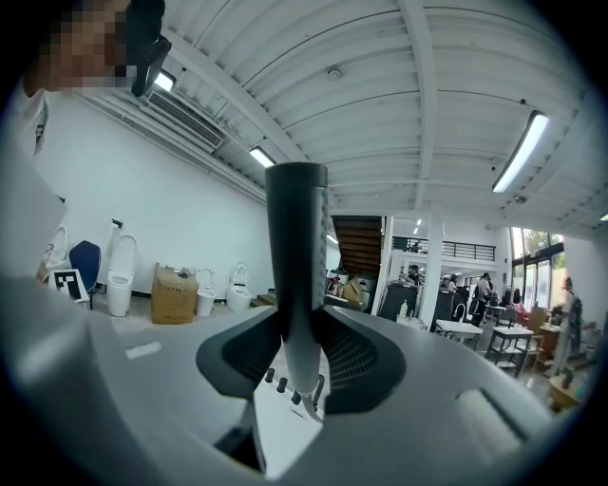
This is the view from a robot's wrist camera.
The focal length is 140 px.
Prompt: How far back from the lens is pixel [219, 272], in feet? Just the number.
Response: 9.1

Prompt: Give me the range from the camera to pixel [229, 171]. Report lengths in feet. Just the number.
Response: 7.6

Prompt: From where this photo was taken, how far away is pixel [239, 133], in feet? Just the number.
Response: 5.9

Prompt: Checking: how far is pixel [433, 225] from my camera right now, in feet? Just the number.
Response: 6.9

Prompt: Along the viewing direction, how far away is pixel [240, 273], in feet? Just the number.
Response: 10.1

Prompt: How far does pixel [411, 192] lie from the point of view of this shot, in feet? Just the number.
Response: 7.1

